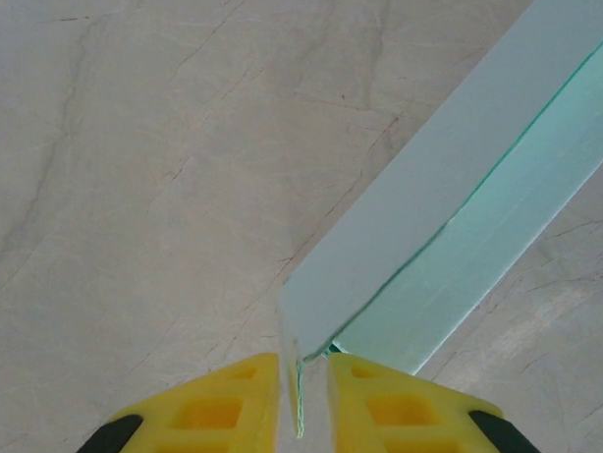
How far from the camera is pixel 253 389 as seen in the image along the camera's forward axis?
0.233 feet

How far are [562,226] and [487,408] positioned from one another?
0.589 ft

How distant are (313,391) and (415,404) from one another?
5.90 inches

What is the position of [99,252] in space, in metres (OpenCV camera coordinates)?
(-0.115, 0.015, 0.219)

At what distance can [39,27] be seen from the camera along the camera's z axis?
22.7cm

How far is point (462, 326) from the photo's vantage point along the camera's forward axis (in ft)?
0.67

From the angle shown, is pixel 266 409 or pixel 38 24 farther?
pixel 38 24

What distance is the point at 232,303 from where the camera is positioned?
21.3 centimetres

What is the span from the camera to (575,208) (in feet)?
0.67

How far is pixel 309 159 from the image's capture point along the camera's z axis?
8.44 inches

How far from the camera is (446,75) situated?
8.36 inches

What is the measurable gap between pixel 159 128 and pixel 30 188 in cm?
8.4

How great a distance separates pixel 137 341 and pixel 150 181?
0.298 feet

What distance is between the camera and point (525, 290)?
20.4 centimetres

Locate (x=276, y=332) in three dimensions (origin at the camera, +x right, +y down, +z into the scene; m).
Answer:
(-0.014, 0.058, 0.212)

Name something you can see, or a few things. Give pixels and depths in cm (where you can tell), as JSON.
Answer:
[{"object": "table", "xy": [139, 187], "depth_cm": 21.9}, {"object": "box", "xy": [453, 187]}]

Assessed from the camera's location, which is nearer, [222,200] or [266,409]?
[266,409]

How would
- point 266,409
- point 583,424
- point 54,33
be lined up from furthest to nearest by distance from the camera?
point 54,33
point 583,424
point 266,409
